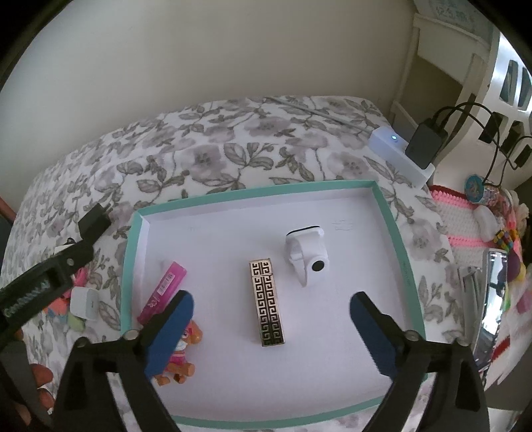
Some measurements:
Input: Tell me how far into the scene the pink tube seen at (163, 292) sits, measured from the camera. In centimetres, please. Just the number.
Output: 18.2
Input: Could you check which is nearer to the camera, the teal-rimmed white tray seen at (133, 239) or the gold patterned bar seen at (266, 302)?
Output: gold patterned bar
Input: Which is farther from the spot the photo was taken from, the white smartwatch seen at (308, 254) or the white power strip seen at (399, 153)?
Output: white power strip
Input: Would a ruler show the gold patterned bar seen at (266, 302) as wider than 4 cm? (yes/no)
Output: No
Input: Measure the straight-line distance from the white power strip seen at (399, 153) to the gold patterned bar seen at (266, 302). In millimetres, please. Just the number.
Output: 275
